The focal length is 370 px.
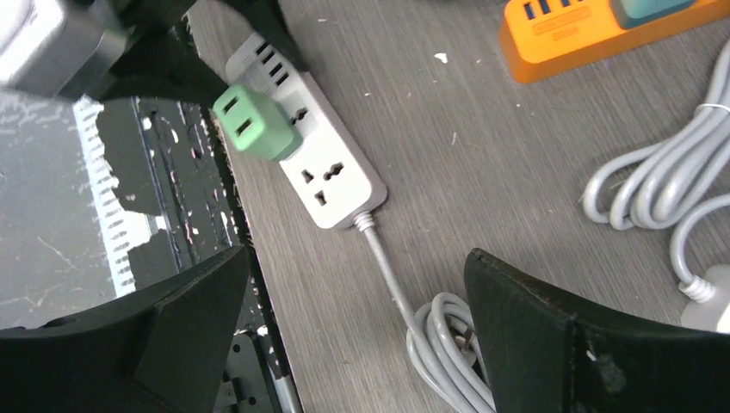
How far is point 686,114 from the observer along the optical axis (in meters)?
0.241

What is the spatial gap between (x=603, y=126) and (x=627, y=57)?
51 mm

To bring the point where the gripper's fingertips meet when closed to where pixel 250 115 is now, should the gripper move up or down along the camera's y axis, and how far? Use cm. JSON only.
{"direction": "up", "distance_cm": 7.5}

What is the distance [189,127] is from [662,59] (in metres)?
0.363

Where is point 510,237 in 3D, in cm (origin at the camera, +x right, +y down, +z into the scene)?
(10.4, 1.8, 25.8)

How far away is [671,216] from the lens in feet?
0.723

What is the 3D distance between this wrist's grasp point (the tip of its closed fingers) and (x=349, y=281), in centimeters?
13.5

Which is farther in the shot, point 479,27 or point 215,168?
point 215,168

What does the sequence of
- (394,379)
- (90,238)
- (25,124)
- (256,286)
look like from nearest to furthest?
(394,379)
(256,286)
(90,238)
(25,124)

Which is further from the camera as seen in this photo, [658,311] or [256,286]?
[256,286]

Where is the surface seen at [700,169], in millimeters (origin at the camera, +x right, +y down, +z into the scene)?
(207, -25, 224)

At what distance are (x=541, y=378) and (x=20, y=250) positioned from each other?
450 mm

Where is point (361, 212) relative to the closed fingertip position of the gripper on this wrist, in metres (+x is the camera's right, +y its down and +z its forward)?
(0.004, -0.017, 0.114)

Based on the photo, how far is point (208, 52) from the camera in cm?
33.0

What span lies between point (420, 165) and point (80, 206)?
12.21 inches

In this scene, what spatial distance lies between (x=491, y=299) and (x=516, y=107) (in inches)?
7.60

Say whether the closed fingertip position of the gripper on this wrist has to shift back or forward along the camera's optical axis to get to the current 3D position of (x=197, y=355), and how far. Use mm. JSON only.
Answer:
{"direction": "back", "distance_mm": 44}

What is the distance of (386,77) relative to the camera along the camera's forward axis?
291 millimetres

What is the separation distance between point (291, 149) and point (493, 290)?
0.591 feet

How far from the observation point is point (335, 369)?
0.902 ft

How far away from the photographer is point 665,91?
0.806ft

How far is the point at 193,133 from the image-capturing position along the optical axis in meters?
0.326

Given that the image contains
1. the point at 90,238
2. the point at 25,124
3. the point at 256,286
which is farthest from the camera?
the point at 25,124

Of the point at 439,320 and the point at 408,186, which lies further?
the point at 408,186

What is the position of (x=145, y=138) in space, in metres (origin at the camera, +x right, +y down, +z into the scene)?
(-0.193, -0.065, 0.333)

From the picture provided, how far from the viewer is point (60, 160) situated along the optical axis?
35.0cm

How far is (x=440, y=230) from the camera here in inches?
10.60
